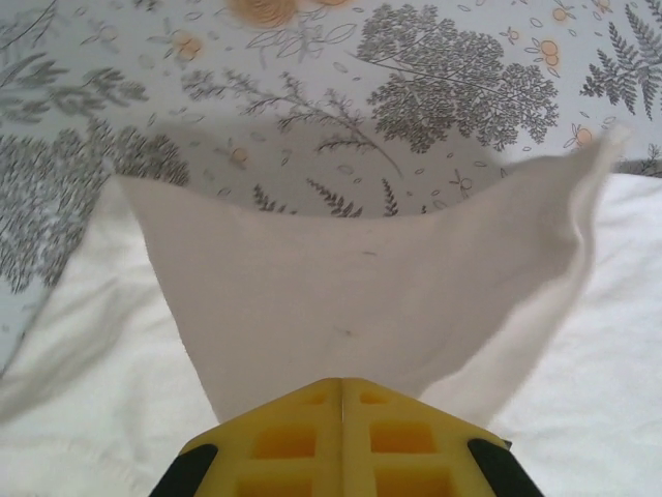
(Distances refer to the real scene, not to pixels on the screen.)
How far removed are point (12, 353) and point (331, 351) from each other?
6.30 inches

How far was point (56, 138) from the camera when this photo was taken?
0.680 feet

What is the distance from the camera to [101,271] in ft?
0.68

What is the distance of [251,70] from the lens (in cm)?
22.4

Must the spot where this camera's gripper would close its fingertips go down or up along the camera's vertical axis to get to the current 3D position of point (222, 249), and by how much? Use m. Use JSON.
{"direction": "up", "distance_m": 0.034}

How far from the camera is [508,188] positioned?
0.24m

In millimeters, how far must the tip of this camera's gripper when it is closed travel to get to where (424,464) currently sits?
38

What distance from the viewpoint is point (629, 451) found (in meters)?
0.24

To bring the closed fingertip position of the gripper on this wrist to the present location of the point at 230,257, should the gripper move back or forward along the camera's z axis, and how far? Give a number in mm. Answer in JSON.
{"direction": "forward", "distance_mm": 121}

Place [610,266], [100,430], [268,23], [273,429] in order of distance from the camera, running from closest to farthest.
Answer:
[273,429] → [100,430] → [268,23] → [610,266]

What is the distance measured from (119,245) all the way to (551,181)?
0.25 metres

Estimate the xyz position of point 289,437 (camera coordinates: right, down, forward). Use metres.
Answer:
(-0.008, 0.033, 0.071)

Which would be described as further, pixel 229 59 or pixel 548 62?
pixel 548 62

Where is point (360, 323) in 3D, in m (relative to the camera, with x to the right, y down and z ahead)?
(0.014, 0.041, 0.224)

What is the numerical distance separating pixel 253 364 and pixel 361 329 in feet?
0.20

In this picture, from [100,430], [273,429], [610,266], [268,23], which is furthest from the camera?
[610,266]

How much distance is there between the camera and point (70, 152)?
0.682ft

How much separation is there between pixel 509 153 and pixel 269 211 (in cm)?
14.9

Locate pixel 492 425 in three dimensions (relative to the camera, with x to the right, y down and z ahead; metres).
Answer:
(0.092, 0.102, 0.232)

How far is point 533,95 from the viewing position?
24.9 centimetres

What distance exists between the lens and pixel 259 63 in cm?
22.5

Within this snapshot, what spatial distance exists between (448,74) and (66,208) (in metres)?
0.23

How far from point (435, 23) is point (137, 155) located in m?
0.19

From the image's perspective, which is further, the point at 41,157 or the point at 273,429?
the point at 41,157

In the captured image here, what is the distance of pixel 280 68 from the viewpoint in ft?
0.74

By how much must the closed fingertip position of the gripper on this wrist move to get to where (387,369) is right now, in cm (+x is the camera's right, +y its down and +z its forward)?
(2.8, 3.2, 13.0)

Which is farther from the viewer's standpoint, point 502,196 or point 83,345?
point 502,196
